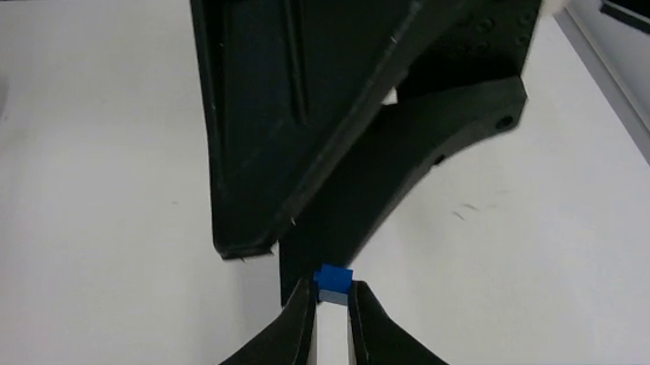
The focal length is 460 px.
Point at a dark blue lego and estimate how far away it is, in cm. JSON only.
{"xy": [334, 280], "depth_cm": 13.8}
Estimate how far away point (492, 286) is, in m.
0.40
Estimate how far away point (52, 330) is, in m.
0.35
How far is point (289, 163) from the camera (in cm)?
10.7
